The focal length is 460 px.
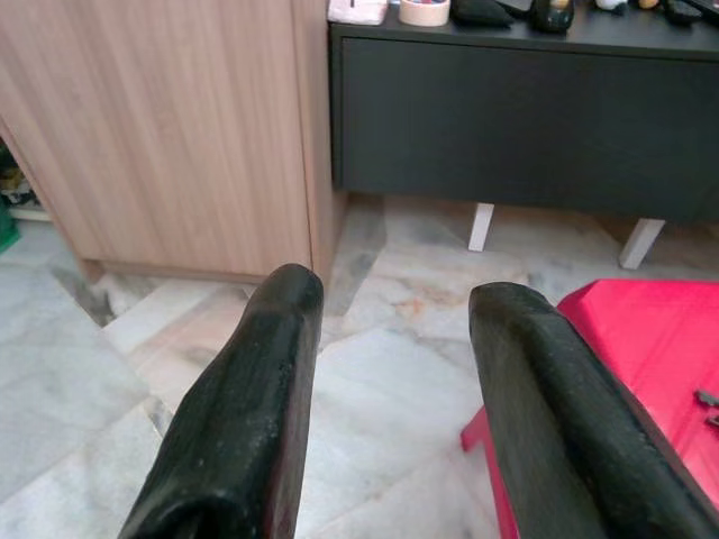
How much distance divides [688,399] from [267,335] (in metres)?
0.474

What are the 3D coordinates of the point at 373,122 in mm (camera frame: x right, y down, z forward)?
(18, -291, 909)

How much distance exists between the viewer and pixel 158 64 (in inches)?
27.68

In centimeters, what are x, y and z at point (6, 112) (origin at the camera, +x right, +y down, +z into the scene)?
(-63.0, -27.3, 79.2)

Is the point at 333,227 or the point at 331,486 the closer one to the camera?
the point at 331,486

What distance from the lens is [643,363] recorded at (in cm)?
44.0

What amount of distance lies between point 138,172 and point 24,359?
47.8 centimetres

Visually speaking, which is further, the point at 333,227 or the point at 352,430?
the point at 333,227

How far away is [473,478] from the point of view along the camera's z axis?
790 mm

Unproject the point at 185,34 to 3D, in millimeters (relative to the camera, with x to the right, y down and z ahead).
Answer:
(-264, -346, 666)

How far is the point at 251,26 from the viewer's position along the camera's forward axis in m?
0.648

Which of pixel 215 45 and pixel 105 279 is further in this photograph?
pixel 105 279

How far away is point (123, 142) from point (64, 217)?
0.889 feet

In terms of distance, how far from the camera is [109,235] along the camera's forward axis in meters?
0.970

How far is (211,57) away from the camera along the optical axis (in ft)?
2.252

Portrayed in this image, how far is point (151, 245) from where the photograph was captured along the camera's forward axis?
38.51 inches

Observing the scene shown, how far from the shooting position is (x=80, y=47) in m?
0.697

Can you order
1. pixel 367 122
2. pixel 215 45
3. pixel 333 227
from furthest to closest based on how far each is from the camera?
1. pixel 333 227
2. pixel 367 122
3. pixel 215 45

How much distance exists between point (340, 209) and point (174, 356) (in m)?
0.518

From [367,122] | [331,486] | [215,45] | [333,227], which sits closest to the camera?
[215,45]

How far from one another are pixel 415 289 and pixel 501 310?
3.416 ft

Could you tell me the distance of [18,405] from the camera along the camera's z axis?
0.866 metres

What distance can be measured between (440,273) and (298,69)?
2.123 ft
